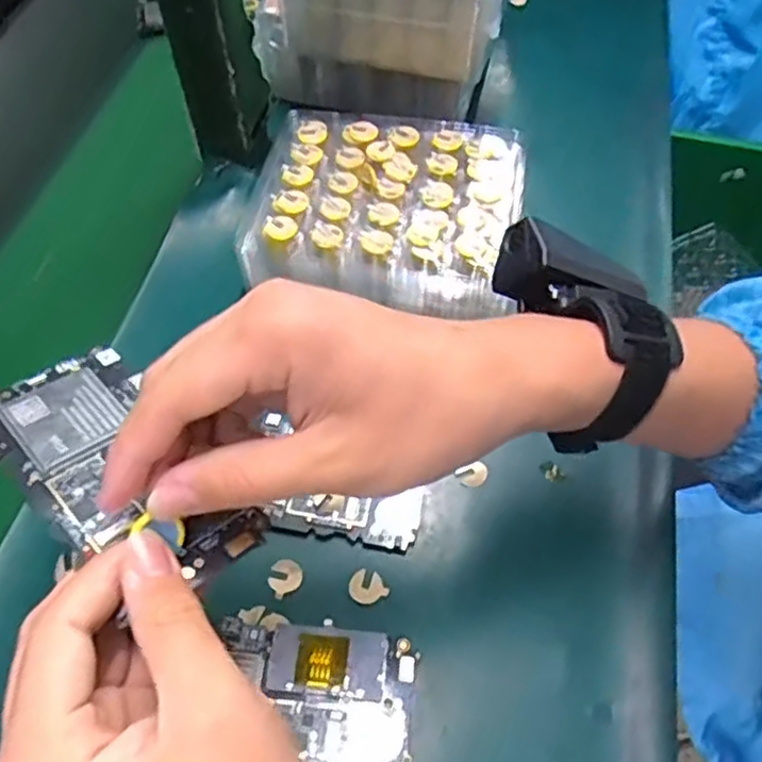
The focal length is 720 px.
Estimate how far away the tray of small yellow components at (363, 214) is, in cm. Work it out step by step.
Endpoints: (246, 215), (521, 215)
Actual size ≈ 18.4 cm
Apparent size = 521 − 246 = 275 px
Depth = focal length × actual size / apparent size = 720 × 18.4 / 275 = 48.2 cm
